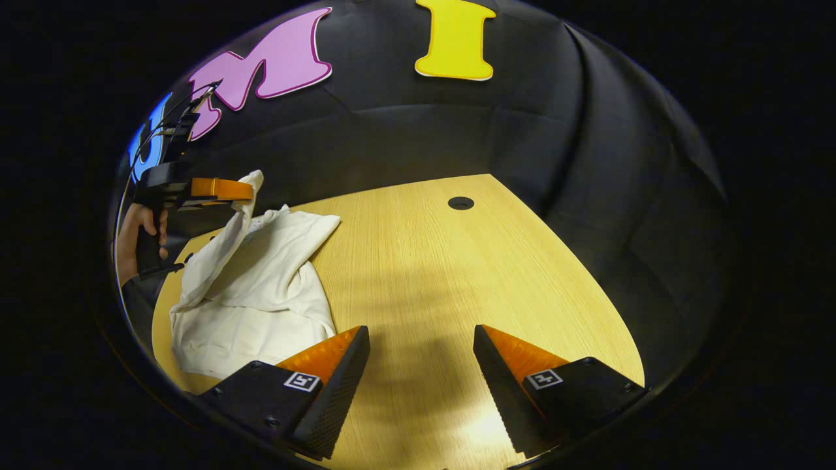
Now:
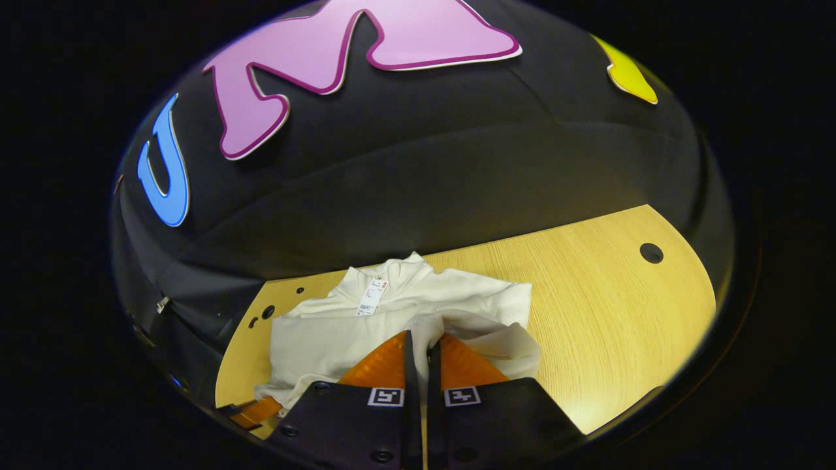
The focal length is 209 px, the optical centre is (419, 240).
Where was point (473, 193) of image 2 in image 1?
[309, 160]
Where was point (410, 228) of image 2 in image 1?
[277, 185]
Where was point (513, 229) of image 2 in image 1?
[346, 186]
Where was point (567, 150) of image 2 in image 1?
[371, 127]
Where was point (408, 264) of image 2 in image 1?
[278, 212]
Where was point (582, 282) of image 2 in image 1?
[380, 217]
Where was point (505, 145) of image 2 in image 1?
[323, 130]
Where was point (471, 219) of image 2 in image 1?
[312, 178]
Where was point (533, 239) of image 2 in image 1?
[362, 194]
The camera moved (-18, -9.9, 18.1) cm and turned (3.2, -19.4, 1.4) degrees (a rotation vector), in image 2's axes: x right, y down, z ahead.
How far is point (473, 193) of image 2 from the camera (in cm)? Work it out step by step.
In image 1: (309, 160)
Lens distortion: too large to triangulate
Estimated depth ~ 27.9 cm
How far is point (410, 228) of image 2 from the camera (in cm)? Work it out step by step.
In image 1: (277, 185)
Lens distortion: too large to triangulate
Estimated depth ~ 33.5 cm
